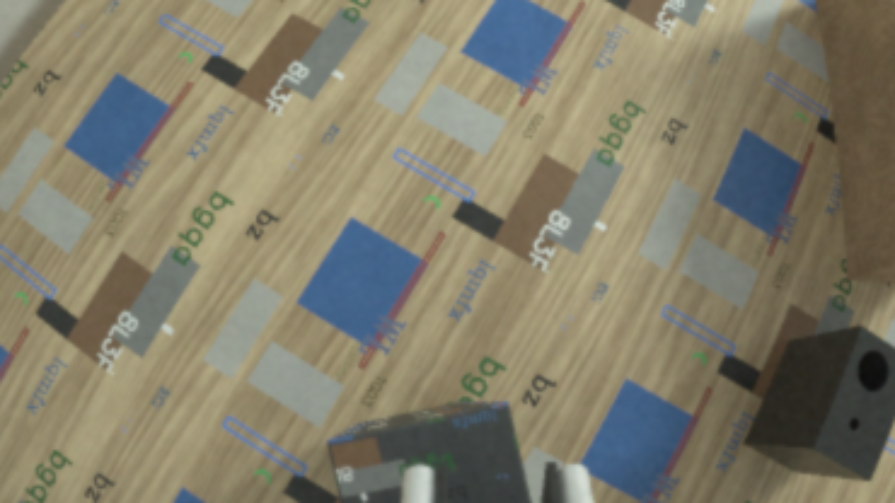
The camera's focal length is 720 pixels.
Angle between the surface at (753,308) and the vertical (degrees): 90°
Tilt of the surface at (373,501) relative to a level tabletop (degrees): 0°
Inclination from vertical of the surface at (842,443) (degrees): 89°
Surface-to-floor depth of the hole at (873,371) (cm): 2 centimeters
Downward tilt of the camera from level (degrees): 78°
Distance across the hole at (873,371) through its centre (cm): 2 centimeters
